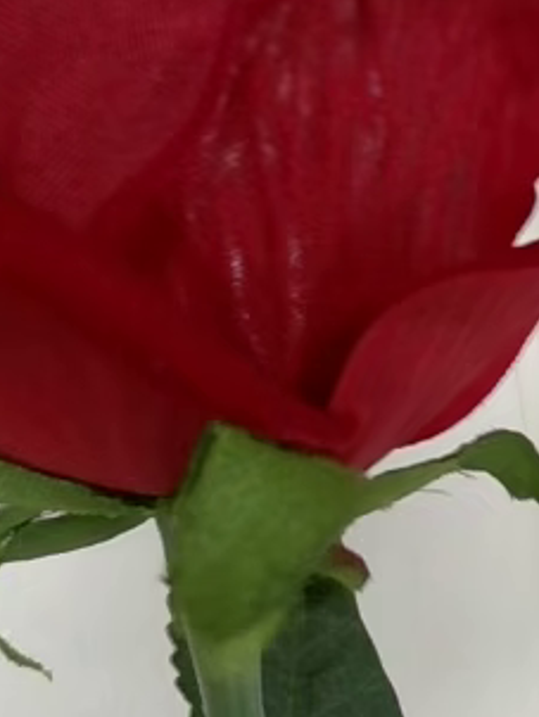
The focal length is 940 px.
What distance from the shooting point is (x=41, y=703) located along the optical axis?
23.8 centimetres

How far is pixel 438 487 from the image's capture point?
0.28 meters

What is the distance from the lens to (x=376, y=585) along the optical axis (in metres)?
0.27

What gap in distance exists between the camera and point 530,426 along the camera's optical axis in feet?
0.94

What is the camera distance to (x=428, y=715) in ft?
0.91

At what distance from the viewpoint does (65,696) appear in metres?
0.24

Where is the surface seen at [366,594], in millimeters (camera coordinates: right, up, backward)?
(29, -70, -269)

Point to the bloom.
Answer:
[172,115]

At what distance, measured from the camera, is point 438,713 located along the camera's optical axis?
0.28 m

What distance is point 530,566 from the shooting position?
28.9cm
